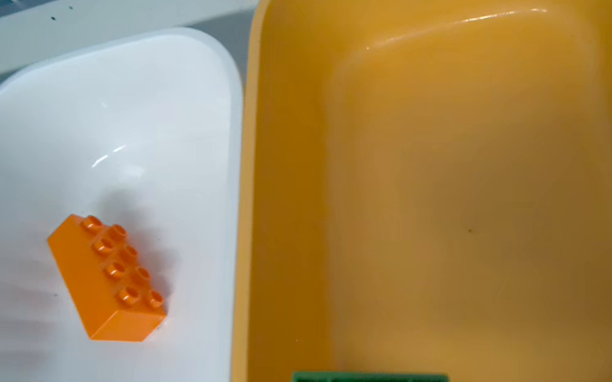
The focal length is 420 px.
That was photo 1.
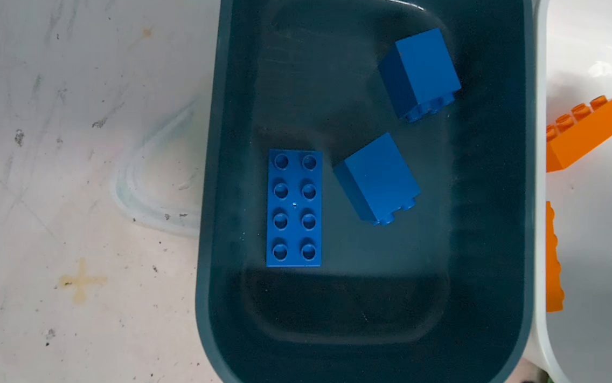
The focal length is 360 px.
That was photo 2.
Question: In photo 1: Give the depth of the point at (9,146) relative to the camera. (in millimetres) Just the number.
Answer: 250

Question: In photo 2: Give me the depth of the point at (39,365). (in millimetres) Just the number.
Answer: 212

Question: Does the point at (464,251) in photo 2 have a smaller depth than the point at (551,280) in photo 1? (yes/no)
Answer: No

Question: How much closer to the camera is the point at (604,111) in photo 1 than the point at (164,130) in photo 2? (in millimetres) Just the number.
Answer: 54

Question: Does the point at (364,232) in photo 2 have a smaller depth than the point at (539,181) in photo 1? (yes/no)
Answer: No

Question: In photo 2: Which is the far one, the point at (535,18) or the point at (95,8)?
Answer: point at (95,8)

